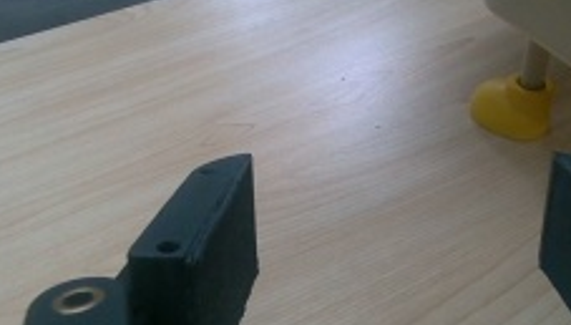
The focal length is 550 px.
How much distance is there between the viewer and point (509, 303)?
22.3 cm

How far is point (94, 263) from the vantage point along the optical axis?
26.0 cm

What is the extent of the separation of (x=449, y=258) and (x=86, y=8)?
5.518 feet

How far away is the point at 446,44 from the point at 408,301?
0.210 metres

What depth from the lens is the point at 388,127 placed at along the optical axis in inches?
12.33

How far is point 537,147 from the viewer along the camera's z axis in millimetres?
290

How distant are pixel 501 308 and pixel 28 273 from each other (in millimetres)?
210

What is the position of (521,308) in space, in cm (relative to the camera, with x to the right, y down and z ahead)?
(10.0, 6.2, 22.0)

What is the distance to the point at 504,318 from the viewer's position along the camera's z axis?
218mm

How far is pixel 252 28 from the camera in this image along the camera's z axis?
15.99 inches

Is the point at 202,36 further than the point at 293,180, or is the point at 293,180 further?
the point at 202,36

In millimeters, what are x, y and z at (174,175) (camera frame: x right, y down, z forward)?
(-58, 7, 299)

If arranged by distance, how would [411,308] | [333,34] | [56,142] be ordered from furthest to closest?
[333,34], [56,142], [411,308]

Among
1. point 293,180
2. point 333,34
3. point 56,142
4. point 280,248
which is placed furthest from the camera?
point 333,34

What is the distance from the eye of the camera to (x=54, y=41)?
41.4 centimetres

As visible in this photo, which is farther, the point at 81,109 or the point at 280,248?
the point at 81,109

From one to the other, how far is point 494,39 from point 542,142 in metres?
0.111

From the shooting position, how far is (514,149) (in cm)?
29.0

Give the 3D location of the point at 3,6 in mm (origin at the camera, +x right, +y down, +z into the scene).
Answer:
(-843, -471, 1745)

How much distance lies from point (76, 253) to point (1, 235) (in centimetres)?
4.2

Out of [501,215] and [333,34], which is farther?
[333,34]

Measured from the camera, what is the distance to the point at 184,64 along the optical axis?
0.379m

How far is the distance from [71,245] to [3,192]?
59mm
